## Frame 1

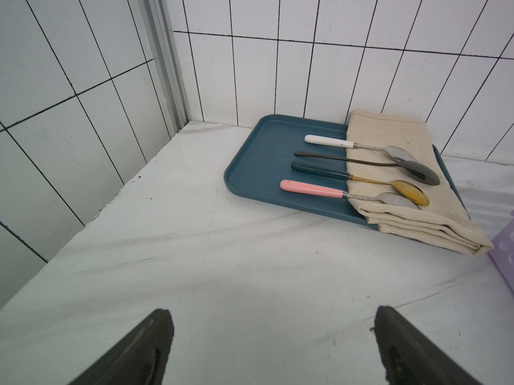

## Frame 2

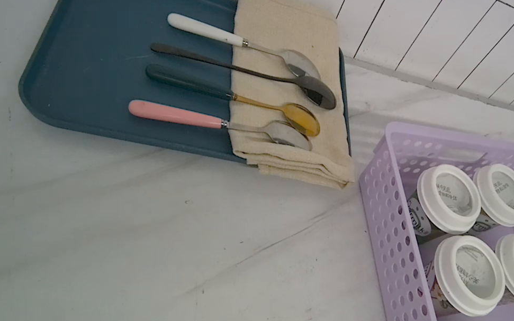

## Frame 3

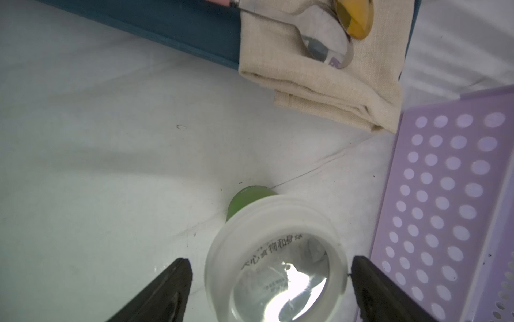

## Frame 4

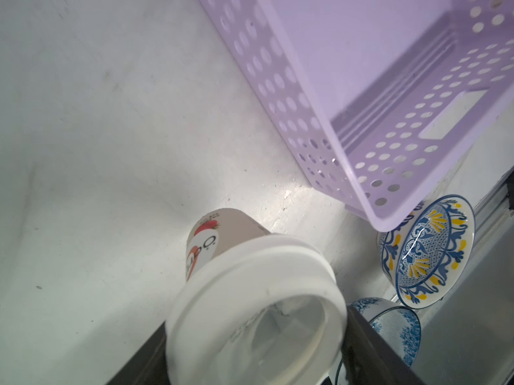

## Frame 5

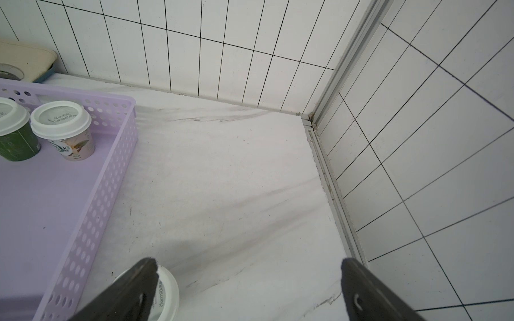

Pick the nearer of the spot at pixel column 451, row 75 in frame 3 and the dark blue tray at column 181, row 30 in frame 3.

It's the dark blue tray at column 181, row 30 in frame 3.

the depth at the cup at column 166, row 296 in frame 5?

I'd estimate 19.4 cm.

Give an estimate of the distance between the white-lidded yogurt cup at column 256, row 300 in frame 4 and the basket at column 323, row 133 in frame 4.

They're about 9.7 cm apart.

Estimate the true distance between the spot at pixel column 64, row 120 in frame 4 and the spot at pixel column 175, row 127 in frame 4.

I get 6.5 cm.

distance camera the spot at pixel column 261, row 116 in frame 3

The depth is 14.0 cm.

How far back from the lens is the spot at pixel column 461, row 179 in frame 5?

Approximately 27.7 cm.

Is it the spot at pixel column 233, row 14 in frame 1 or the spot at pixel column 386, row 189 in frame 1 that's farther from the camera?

The spot at pixel column 233, row 14 in frame 1 is more distant.

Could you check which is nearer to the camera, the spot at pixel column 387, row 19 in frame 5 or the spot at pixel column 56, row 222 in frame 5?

The nearer one is the spot at pixel column 56, row 222 in frame 5.

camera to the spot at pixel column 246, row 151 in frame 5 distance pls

I'd say 45.4 cm.

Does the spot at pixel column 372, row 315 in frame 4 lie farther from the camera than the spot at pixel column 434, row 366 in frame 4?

No

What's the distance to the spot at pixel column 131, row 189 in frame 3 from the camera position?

Around 12.5 cm.

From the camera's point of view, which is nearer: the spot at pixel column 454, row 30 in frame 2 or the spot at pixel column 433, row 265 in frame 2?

The spot at pixel column 433, row 265 in frame 2, I think.

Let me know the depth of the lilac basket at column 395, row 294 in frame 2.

31.2 cm, roughly.

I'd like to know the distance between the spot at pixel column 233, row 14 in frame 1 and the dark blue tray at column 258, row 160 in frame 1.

approx 22.4 cm

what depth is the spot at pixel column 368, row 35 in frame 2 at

50.2 cm, roughly.

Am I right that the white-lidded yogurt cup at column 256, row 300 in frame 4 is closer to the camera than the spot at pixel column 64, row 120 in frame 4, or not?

Yes

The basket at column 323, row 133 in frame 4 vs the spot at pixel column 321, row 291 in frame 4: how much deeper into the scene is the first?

Close to 5.3 cm.

